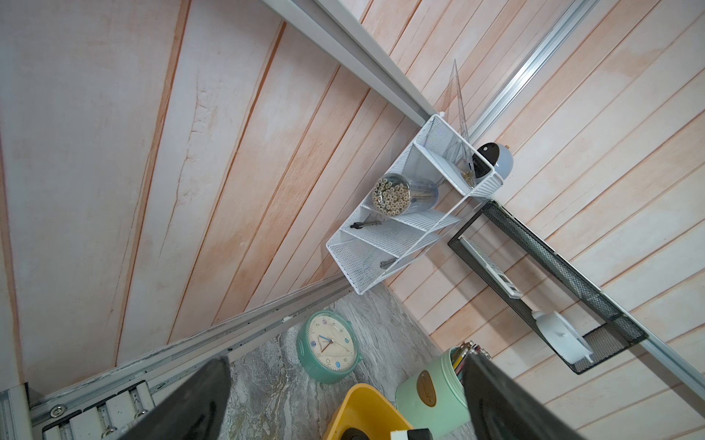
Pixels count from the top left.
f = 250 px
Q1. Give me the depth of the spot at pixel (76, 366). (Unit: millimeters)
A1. 294 millimeters

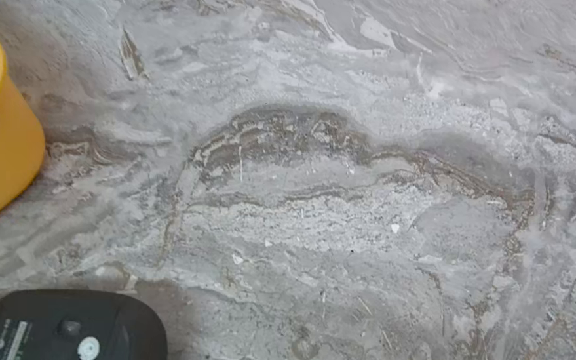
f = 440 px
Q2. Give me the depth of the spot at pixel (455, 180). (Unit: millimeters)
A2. 274 millimeters

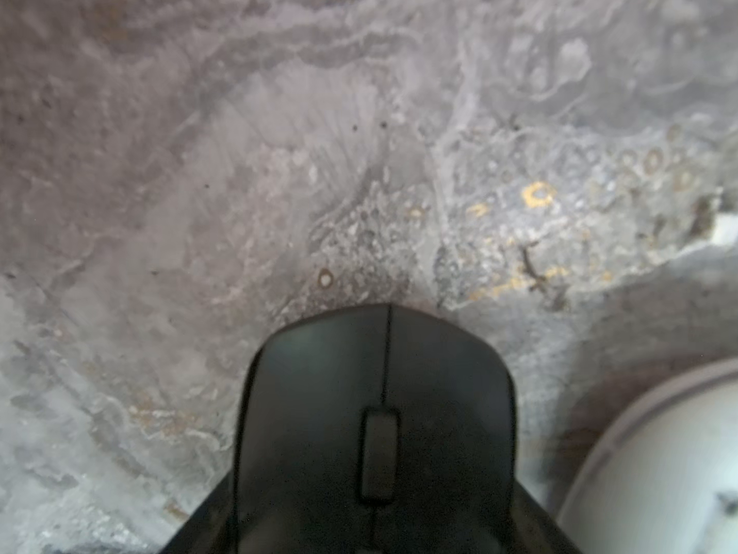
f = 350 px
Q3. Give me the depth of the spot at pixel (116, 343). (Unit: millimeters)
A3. 77 millimeters

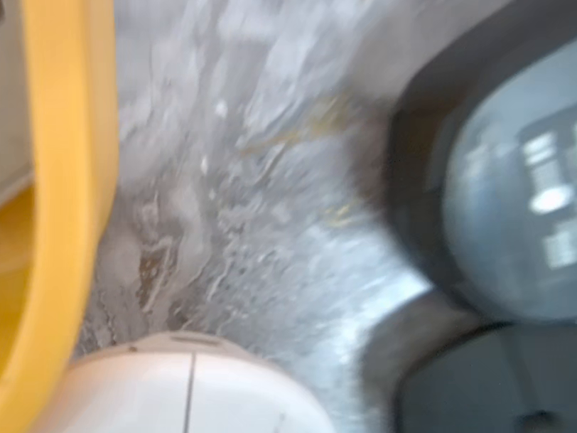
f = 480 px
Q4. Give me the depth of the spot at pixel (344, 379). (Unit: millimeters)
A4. 127 millimeters

